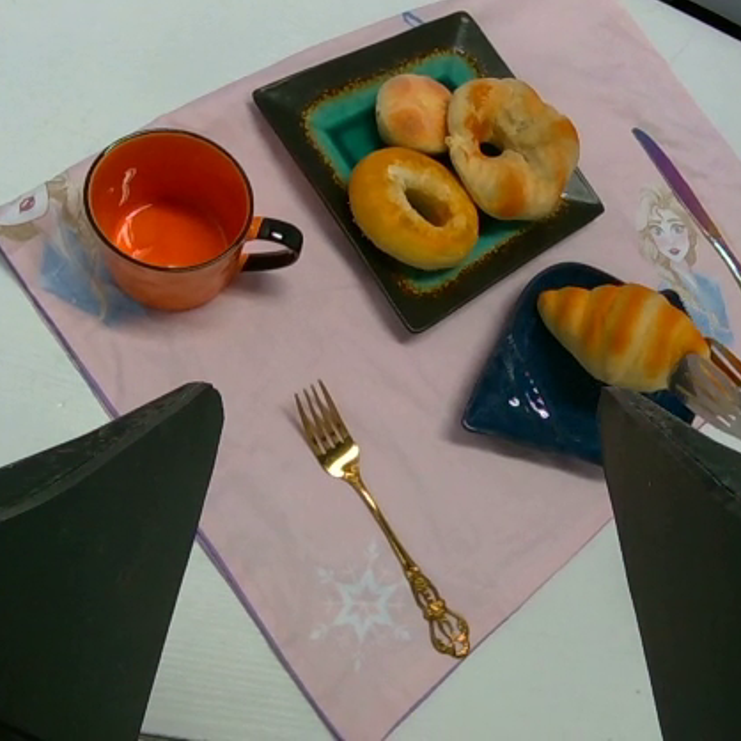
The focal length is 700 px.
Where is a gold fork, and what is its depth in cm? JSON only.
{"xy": [332, 444], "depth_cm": 45.7}
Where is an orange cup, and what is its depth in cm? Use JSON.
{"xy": [167, 195], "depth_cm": 45.2}
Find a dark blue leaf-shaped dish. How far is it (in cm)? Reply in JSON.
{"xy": [534, 396], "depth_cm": 49.3}
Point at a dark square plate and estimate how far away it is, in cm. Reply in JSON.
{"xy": [321, 110], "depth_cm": 50.7}
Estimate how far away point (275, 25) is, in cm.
53.6
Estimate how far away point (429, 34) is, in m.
0.55
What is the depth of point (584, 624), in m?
0.48
